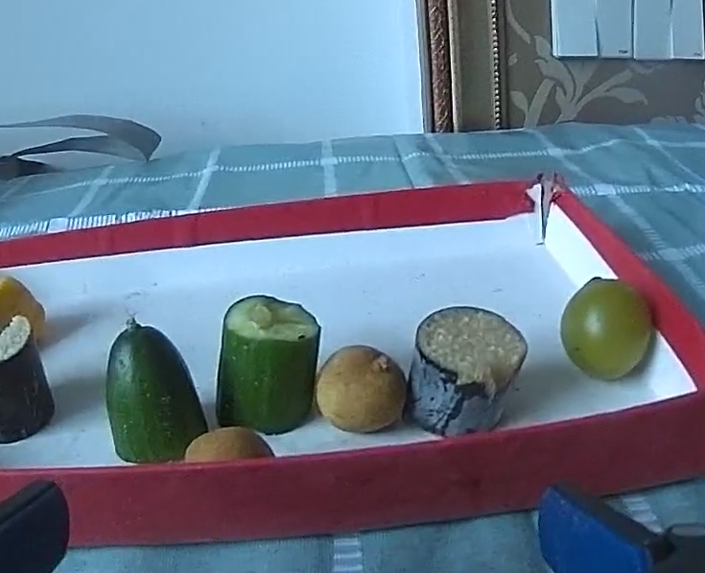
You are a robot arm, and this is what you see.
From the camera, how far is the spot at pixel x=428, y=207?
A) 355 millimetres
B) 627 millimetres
A)
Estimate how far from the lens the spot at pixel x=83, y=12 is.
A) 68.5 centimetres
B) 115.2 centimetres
A)
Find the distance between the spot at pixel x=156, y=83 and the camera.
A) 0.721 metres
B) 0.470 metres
A)
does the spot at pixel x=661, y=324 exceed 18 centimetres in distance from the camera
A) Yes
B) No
A)
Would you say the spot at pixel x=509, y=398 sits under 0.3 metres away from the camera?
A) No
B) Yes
B)
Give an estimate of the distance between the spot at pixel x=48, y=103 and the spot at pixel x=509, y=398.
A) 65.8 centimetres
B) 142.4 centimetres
A)
